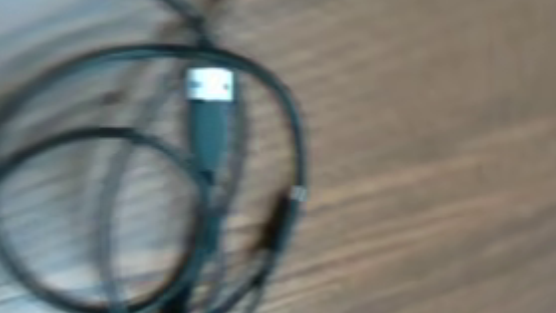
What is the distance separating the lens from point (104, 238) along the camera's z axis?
0.837ft

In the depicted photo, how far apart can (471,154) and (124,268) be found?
187 millimetres

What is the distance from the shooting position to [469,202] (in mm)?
352

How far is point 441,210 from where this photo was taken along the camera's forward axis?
34.4 cm

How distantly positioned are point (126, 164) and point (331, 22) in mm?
105

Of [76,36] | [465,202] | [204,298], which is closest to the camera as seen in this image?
[76,36]

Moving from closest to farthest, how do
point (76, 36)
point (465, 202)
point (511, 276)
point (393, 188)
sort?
point (76, 36) → point (393, 188) → point (465, 202) → point (511, 276)

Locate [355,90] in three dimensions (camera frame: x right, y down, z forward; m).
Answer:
(0.034, -0.029, 0.296)

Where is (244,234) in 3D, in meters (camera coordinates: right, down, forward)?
(-0.015, 0.035, 0.288)

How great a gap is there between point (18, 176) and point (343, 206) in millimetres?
150

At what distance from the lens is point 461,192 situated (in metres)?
0.347

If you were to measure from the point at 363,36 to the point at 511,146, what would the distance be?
0.390 feet

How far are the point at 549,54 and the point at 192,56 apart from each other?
200 millimetres

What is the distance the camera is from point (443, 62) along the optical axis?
315 millimetres

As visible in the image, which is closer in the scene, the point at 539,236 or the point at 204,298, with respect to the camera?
the point at 204,298

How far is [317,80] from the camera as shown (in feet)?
0.933

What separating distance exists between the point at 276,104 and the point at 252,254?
0.069 m

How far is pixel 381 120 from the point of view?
307 millimetres

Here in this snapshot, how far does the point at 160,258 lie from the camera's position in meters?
0.270

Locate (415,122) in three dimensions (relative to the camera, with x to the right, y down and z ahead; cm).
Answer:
(6.5, -1.6, 31.8)

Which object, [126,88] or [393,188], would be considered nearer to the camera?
[126,88]

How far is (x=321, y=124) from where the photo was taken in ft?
0.956

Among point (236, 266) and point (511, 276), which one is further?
point (511, 276)
